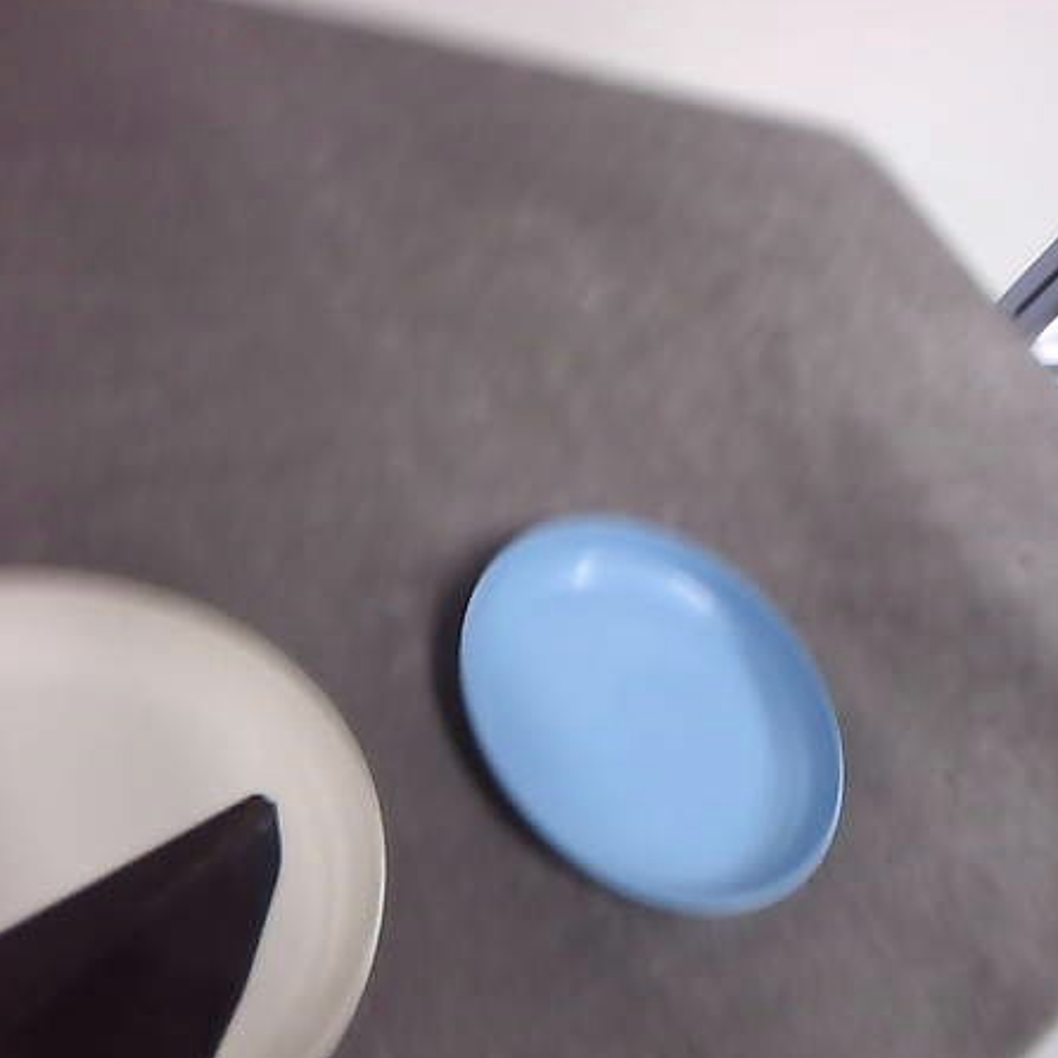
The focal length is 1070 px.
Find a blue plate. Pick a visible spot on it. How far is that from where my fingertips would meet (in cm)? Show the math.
Where the fingertips would meet: pixel (690, 820), depth ≈ 12.3 cm
Blue plate: pixel (653, 710), depth ≈ 50.8 cm
Ahead = object depth - fingertip depth = 50.8 - 12.3 = 38.5 cm
Right of the fingertips ≈ -1.4 cm
Down from the fingertips ≈ 4.1 cm
Total distance = √(ahead² + right² + down²) = √(38.5² + (-1.4)² + 4.1²) = 38.7 cm
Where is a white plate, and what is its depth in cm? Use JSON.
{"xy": [74, 800], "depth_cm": 35.8}
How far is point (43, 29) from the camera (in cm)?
56.4
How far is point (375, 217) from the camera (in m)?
0.627
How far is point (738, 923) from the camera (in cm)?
47.5
